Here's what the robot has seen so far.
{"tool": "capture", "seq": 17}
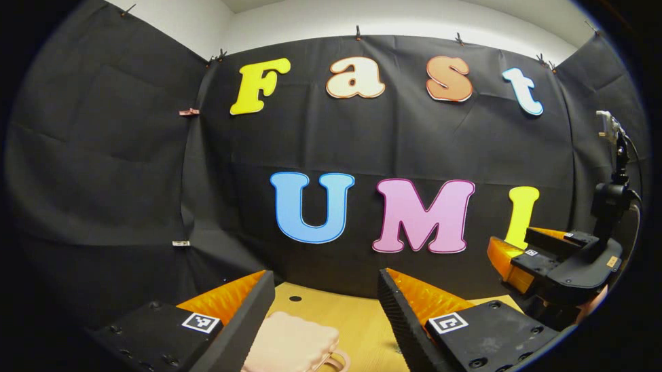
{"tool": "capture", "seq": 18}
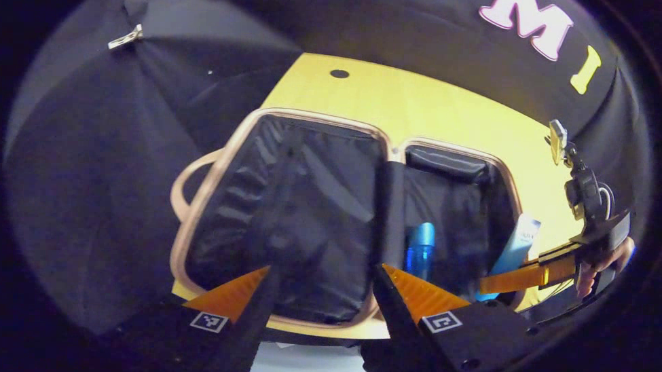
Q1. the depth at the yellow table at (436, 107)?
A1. ~513 mm

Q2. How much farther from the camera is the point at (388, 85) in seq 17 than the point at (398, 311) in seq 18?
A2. 689 mm

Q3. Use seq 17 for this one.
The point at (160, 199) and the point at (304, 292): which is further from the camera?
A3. the point at (304, 292)

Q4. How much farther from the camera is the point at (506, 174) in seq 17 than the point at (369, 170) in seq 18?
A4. 344 mm

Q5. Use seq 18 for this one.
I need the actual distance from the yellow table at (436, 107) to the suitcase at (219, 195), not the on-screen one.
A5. ~569 mm

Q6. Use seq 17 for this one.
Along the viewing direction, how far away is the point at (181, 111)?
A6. ~859 mm

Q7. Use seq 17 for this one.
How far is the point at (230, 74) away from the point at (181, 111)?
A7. ~358 mm

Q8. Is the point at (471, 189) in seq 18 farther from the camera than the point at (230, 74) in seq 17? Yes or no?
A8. no

